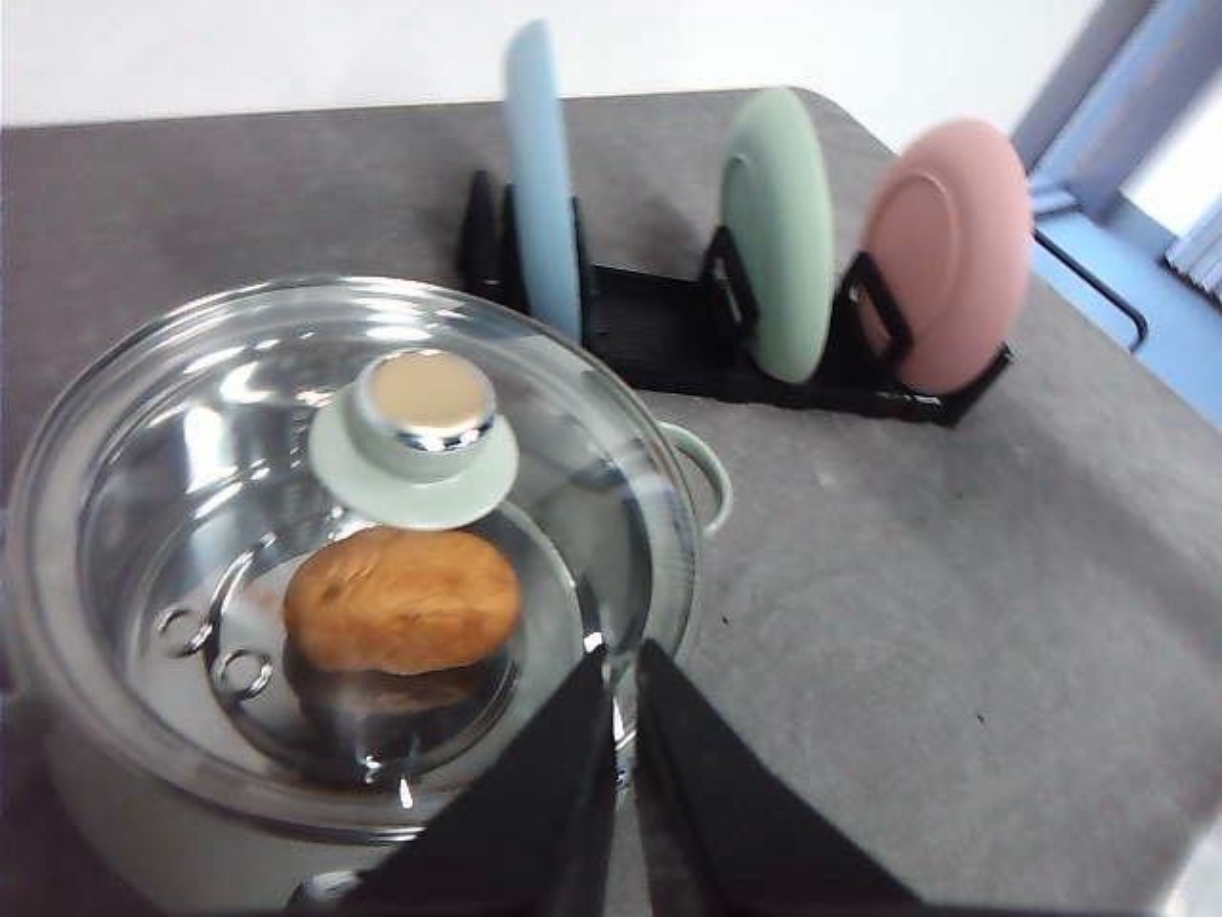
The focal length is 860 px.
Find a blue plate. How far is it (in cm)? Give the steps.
Pixel: (531, 106)
Edge pixels: (513, 186), (570, 181)
Span in pixels = sqrt((570 - 513)^2 + (186 - 181)^2) = 57 px
Physical span: about 3.2 cm
Depth = focal length * physical span / span in pixels = 860 * 3.2 / 57 = 48.3 cm
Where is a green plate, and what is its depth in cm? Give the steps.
Pixel: (774, 180)
Edge pixels: (771, 90), (784, 380)
Span in pixels = sqrt((784 - 771)^2 + (380 - 90)^2) = 290 px
Physical span: about 19.4 cm
Depth = focal length * physical span / span in pixels = 860 * 19.4 / 290 = 57.5 cm
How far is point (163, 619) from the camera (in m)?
0.355
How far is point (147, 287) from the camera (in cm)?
53.9
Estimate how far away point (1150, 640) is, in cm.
62.5
